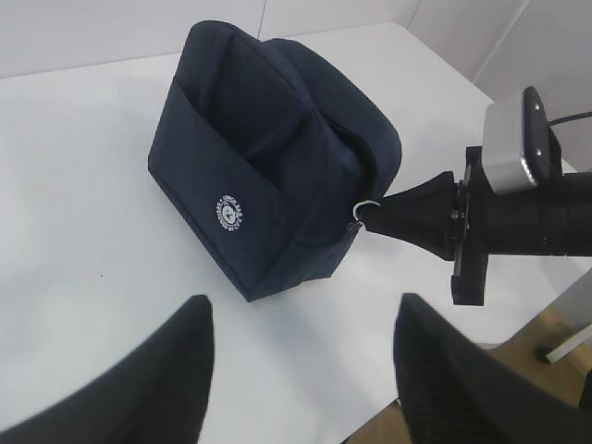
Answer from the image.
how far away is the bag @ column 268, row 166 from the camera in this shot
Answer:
I'd say 38.9 centimetres.
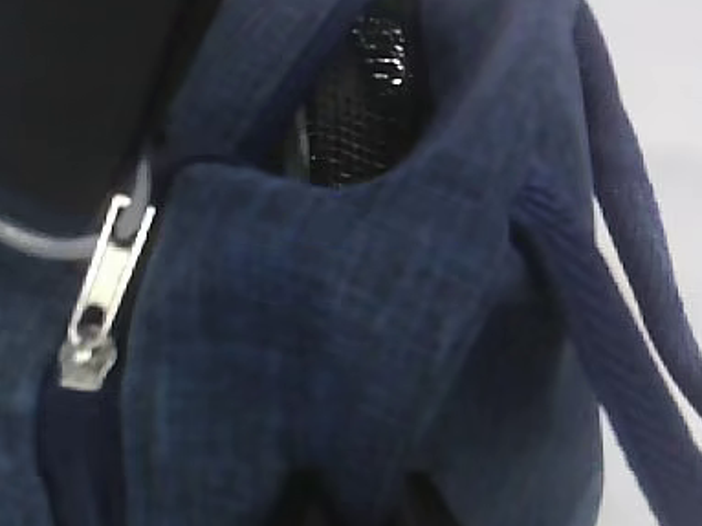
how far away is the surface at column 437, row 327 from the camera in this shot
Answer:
I'd say 10.2 centimetres.
